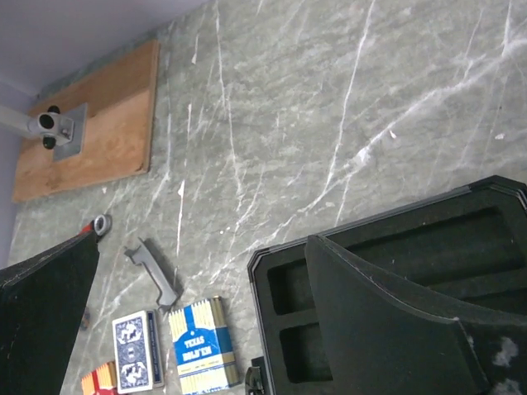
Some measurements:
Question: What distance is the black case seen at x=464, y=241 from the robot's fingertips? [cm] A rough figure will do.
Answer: 21 centimetres

